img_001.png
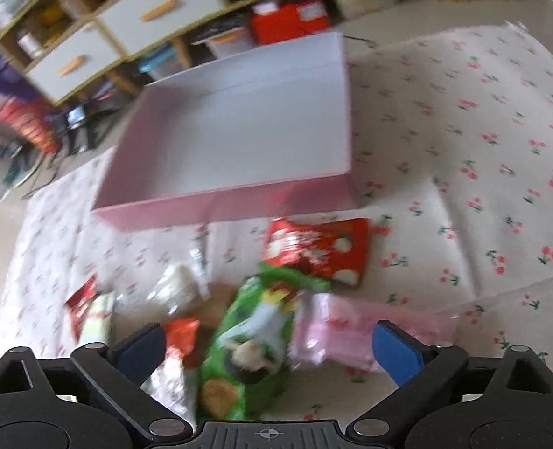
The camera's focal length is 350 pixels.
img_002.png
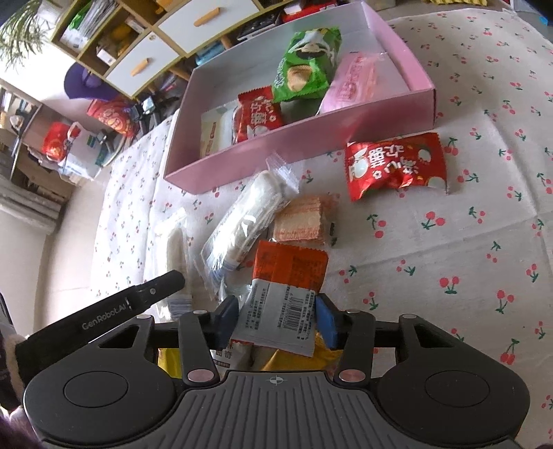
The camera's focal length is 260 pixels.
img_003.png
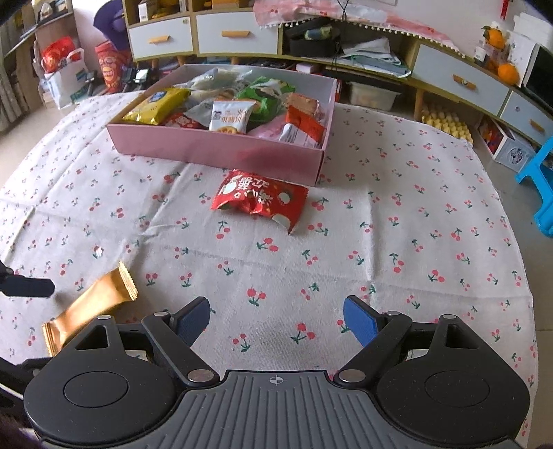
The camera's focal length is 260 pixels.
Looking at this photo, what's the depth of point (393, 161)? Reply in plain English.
Seen from the camera, point (393, 161) lies at a depth of 11.0 in.
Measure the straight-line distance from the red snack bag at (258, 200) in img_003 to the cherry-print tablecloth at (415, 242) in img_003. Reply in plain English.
The distance separating the red snack bag at (258, 200) in img_003 and the cherry-print tablecloth at (415, 242) in img_003 is roughly 5.7 in.
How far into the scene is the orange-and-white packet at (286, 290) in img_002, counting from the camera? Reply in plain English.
The depth of the orange-and-white packet at (286, 290) in img_002 is 4.8 in.
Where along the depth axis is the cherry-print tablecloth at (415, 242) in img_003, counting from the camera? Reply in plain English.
The depth of the cherry-print tablecloth at (415, 242) in img_003 is 8.4 in.
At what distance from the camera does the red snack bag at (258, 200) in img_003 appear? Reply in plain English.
In camera coordinates, the red snack bag at (258, 200) in img_003 has a depth of 8.2 in.
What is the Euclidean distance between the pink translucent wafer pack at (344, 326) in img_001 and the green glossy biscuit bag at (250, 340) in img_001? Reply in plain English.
The real-world distance between the pink translucent wafer pack at (344, 326) in img_001 and the green glossy biscuit bag at (250, 340) in img_001 is approximately 2.1 in.
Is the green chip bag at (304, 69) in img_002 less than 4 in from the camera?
no
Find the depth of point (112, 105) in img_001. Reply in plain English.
The distance between the lens and point (112, 105) in img_001 is 47.2 in.
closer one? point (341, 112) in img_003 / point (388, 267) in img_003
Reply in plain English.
In the comparison between point (341, 112) in img_003 and point (388, 267) in img_003, the closer to the camera is point (388, 267) in img_003.
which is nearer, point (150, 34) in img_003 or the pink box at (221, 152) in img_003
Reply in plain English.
Of point (150, 34) in img_003 and the pink box at (221, 152) in img_003, the camera is closer to the pink box at (221, 152) in img_003.
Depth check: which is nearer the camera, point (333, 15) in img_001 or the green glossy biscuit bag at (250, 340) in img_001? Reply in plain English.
Out of point (333, 15) in img_001 and the green glossy biscuit bag at (250, 340) in img_001, closest to the camera is the green glossy biscuit bag at (250, 340) in img_001.
